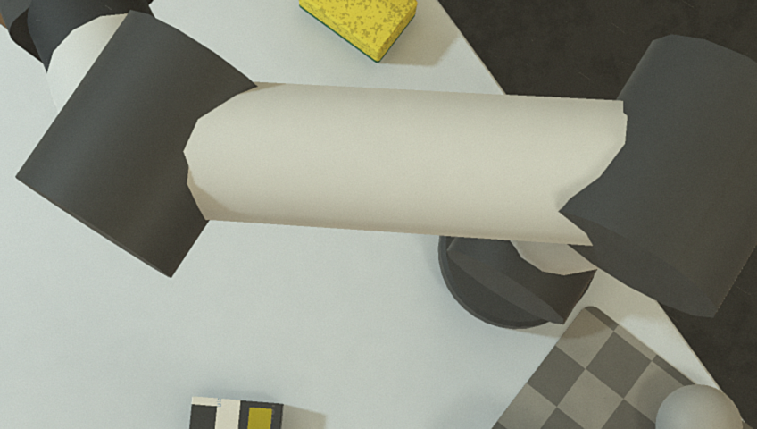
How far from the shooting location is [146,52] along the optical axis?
69.3cm

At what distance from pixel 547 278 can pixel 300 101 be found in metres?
0.303

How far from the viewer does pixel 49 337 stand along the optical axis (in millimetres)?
1111

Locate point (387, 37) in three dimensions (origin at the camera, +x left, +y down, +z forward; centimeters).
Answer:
(-0.8, -14.7, 112.2)

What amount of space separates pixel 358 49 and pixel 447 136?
495 millimetres

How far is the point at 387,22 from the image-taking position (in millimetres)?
1124

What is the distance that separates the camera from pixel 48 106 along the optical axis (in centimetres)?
114.1

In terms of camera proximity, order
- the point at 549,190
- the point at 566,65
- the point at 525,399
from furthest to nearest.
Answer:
the point at 566,65
the point at 525,399
the point at 549,190

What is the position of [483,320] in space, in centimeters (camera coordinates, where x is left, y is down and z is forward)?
(-8.7, 8.8, 111.4)

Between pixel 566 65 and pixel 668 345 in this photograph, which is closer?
pixel 668 345

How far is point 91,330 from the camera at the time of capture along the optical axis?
1113 mm

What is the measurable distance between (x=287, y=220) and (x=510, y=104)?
0.131m

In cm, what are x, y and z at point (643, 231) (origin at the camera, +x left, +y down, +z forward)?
(-12.6, 0.8, 63.8)

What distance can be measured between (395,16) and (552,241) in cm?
47.2

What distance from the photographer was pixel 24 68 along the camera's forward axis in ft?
3.756

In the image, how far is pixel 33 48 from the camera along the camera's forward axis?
815mm

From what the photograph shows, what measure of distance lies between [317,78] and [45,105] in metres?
0.232

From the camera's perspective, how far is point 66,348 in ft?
3.644

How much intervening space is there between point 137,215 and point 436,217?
15.2cm

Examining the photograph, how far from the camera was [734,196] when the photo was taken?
0.646 m

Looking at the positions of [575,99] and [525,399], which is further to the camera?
[525,399]

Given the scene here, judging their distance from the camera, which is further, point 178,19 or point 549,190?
point 178,19

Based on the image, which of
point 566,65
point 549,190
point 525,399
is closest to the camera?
point 549,190
